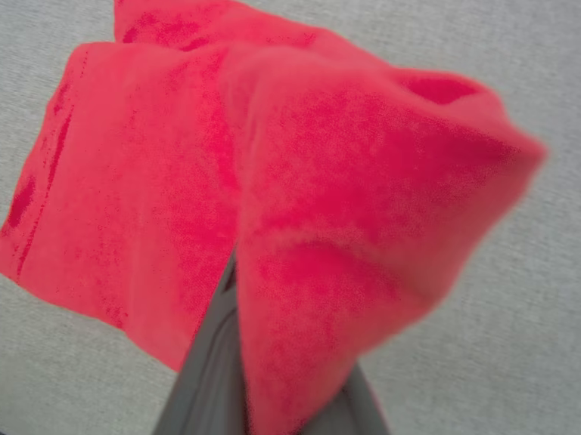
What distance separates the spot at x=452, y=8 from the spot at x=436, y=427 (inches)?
9.2in
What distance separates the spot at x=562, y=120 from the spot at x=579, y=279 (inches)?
3.4in
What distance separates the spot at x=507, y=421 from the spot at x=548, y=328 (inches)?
2.0in
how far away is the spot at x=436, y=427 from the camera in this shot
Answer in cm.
19.4cm
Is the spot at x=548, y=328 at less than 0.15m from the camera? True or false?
false
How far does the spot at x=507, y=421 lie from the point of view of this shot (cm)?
19.2cm
